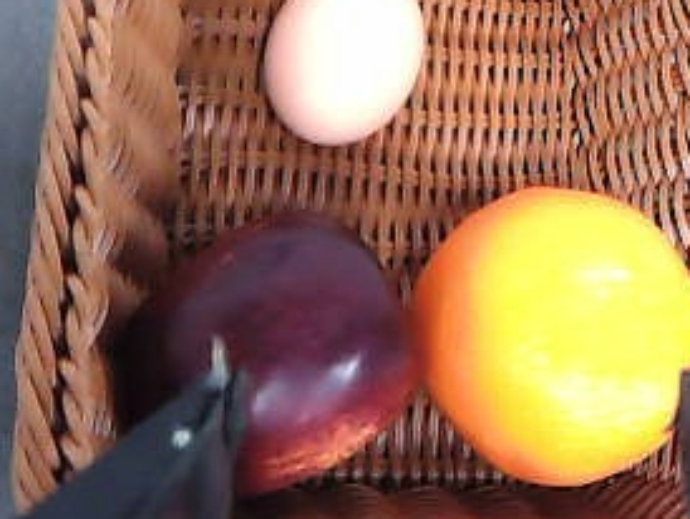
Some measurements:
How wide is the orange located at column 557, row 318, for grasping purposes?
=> Width-wise, the orange located at column 557, row 318 comes in at 2.9 inches.
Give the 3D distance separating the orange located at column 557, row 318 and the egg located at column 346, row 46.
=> Between the orange located at column 557, row 318 and the egg located at column 346, row 46, the distance is 3.7 inches.
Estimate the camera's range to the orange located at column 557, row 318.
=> In this image, the depth of the orange located at column 557, row 318 is roughly 10.9 inches.
